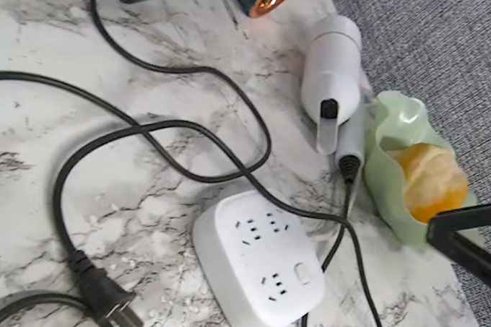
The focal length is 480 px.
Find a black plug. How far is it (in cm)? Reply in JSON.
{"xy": [108, 299], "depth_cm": 25.8}
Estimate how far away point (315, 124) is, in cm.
54.1
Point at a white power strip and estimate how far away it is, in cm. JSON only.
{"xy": [258, 256], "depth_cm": 34.0}
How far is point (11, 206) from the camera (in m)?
0.26
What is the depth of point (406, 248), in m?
0.59
